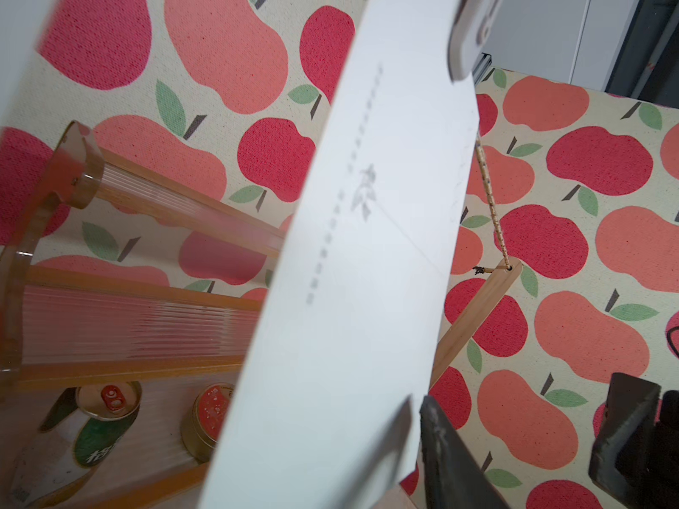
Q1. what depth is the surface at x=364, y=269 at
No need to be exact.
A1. 7 centimeters, roughly.

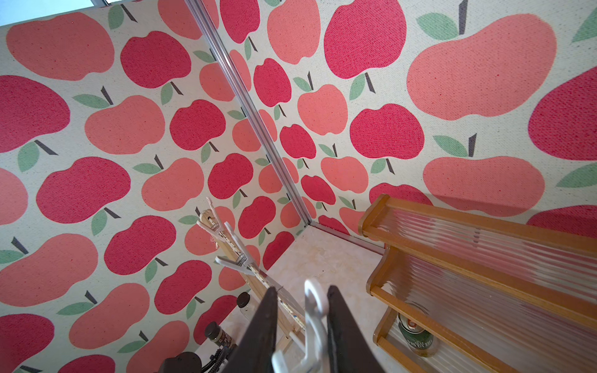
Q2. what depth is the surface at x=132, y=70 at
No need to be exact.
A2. 60 centimeters, roughly.

